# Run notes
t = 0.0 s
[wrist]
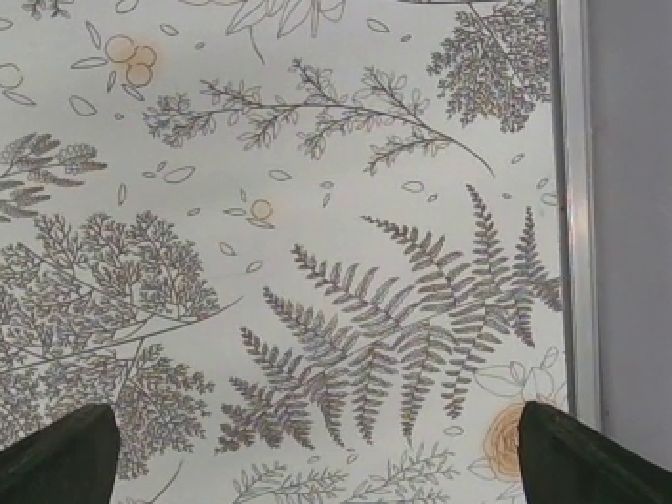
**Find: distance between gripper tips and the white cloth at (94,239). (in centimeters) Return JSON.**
{"estimate_cm": 14.9}

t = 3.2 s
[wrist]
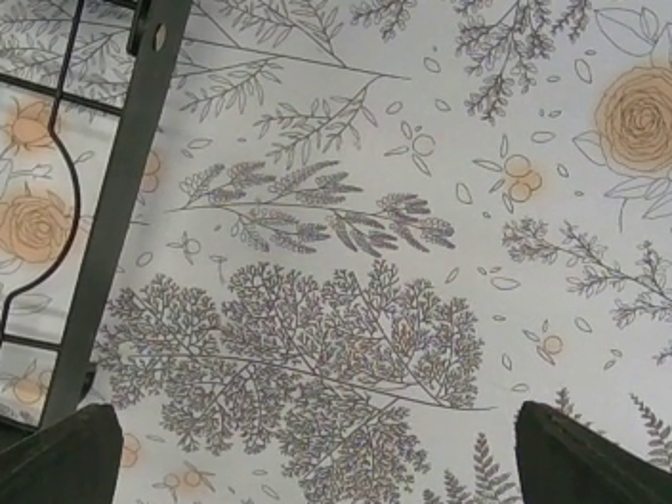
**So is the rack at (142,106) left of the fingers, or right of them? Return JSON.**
{"estimate": "left"}

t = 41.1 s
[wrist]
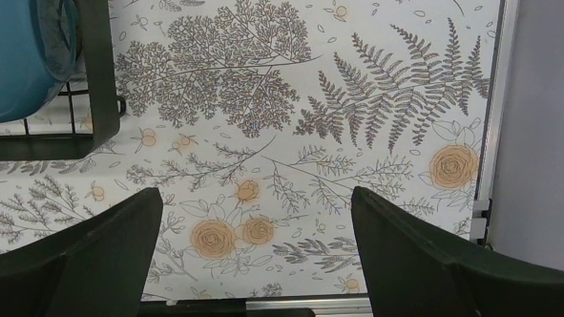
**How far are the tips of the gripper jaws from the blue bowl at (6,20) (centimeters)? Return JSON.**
{"estimate_cm": 15.4}

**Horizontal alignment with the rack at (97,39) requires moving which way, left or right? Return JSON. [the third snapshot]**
{"estimate": "left"}

